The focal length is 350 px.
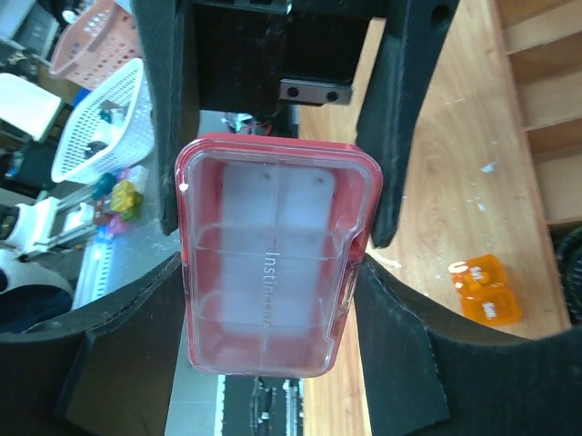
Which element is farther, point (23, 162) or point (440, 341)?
point (23, 162)

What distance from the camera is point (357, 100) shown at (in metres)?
0.481

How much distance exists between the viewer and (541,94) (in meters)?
0.340

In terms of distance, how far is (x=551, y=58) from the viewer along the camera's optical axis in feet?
1.062

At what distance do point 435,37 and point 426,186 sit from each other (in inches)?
11.07

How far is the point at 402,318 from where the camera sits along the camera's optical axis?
82 mm

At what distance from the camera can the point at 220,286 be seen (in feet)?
0.436

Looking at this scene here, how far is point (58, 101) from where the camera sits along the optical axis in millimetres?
3165

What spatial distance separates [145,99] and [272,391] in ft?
2.053

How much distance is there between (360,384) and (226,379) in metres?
0.182

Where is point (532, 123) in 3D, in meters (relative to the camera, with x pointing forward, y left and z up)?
(0.336, -0.234, 0.088)

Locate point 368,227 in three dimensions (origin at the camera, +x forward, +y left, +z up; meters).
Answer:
(0.123, -0.028, -0.004)

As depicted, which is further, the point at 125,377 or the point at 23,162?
the point at 23,162

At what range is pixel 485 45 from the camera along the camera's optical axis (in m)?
0.397

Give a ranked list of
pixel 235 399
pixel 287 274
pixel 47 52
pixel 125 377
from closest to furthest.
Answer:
pixel 125 377
pixel 287 274
pixel 235 399
pixel 47 52

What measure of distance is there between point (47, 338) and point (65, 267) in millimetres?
1132

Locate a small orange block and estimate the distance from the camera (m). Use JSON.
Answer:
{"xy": [486, 291], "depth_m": 0.295}

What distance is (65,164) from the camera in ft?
2.924

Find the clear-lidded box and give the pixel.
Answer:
(268,263)
